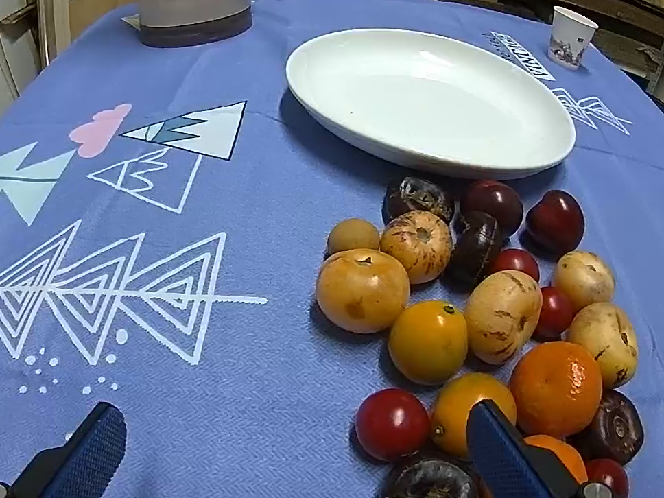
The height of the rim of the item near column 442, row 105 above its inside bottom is 1.3 inches.
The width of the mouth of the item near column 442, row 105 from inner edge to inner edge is 9.8 inches.
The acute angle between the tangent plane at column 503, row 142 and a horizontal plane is 3 degrees.
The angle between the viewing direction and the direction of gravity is 42 degrees.
